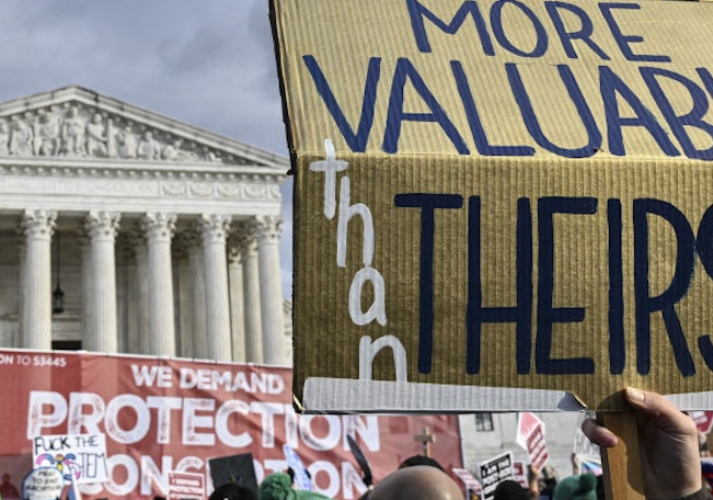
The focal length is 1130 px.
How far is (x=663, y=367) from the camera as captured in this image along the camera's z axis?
251 centimetres

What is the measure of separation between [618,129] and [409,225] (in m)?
0.56

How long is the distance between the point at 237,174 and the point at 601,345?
47.0 metres

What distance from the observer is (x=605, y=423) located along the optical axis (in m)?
2.53

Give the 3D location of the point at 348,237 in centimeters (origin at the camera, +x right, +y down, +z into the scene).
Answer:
(-2, -3, 250)

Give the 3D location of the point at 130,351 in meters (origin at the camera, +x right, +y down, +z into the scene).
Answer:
(-9.66, 4.34, 49.27)

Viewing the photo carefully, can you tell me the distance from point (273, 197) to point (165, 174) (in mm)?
4644

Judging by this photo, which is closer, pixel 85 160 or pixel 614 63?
pixel 614 63

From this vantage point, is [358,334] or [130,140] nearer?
[358,334]

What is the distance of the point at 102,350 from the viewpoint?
44.6 m

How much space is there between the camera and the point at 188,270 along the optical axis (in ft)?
169

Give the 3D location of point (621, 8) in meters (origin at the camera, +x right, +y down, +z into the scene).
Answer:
(0.73, -0.66, 3.07)

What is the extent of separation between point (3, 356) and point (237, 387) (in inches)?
154

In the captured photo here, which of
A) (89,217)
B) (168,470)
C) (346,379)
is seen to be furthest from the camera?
(89,217)

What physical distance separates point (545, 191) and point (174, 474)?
1516 centimetres

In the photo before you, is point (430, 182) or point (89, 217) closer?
point (430, 182)

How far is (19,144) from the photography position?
47.4m

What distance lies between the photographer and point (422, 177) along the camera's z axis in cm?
252

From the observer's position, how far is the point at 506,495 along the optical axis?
24.7ft

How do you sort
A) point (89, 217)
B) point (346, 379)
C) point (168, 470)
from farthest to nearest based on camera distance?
point (89, 217) > point (168, 470) > point (346, 379)

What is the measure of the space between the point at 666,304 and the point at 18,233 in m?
48.8

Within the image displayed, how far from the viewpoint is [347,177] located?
251cm

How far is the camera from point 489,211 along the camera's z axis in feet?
8.30
